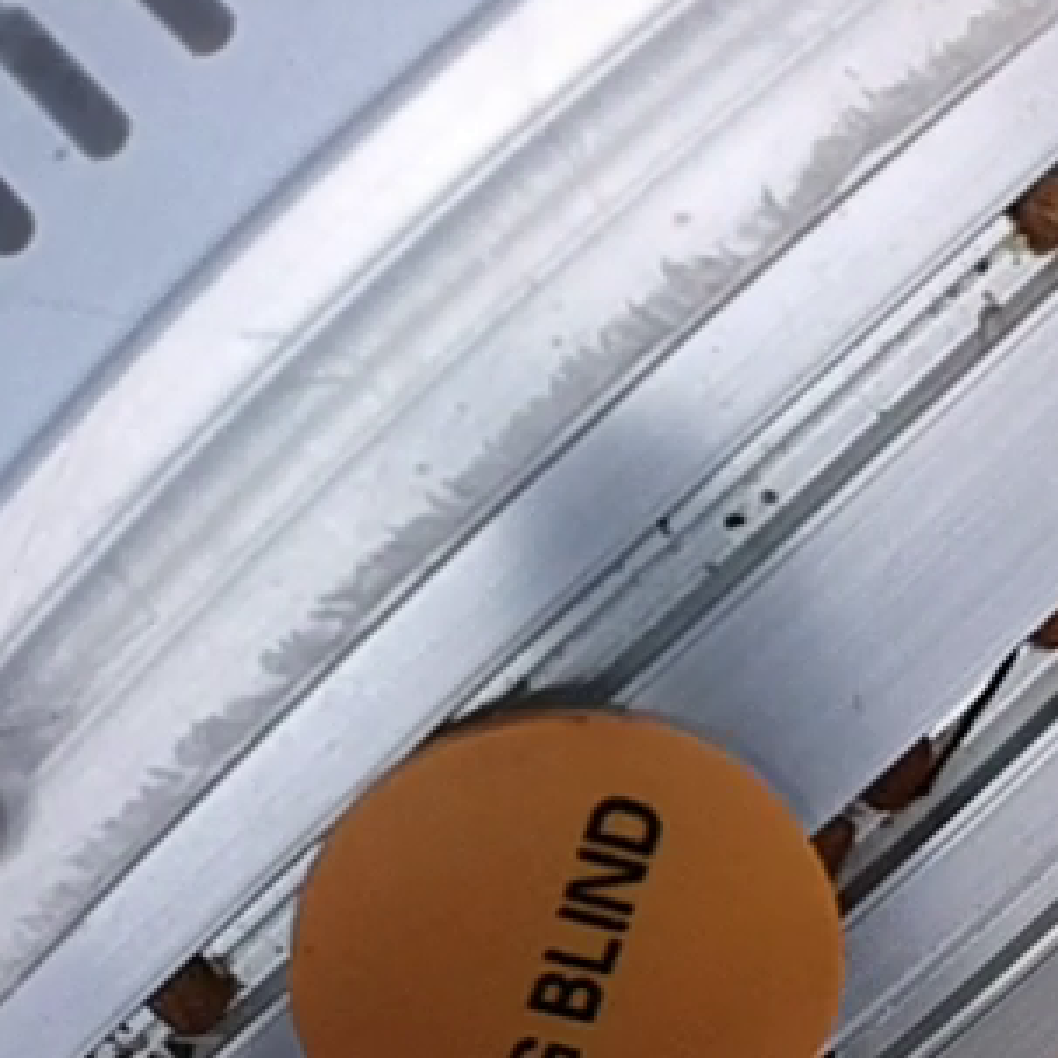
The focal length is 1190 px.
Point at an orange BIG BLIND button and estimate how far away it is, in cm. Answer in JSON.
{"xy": [570, 941], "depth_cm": 9.8}
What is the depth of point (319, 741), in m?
0.096
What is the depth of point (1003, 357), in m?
0.094
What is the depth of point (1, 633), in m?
0.091
